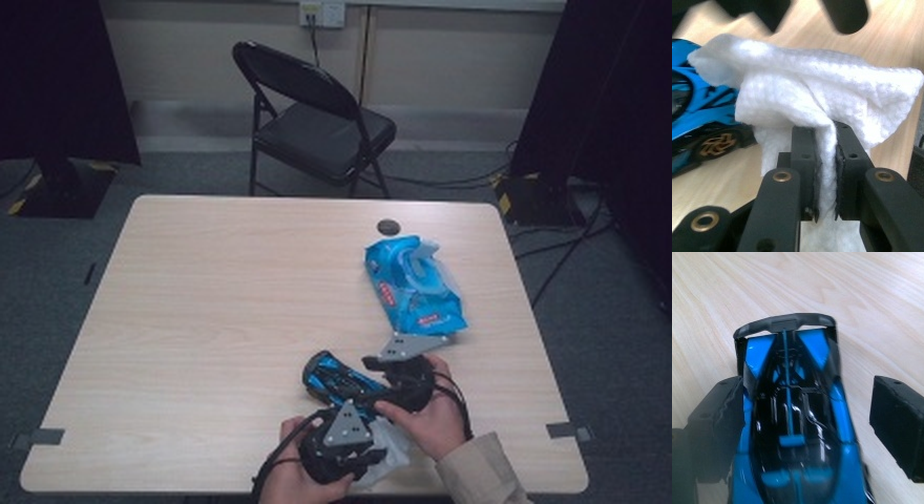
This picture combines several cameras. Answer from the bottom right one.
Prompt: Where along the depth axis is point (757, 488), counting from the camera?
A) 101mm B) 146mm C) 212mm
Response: A

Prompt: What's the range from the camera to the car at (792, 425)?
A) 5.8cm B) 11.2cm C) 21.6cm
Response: B

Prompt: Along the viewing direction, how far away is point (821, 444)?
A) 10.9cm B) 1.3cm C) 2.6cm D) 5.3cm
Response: A

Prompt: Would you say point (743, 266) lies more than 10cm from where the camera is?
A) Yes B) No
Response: A

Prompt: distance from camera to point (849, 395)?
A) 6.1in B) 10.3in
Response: A

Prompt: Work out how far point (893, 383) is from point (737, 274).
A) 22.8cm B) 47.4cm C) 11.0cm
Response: A

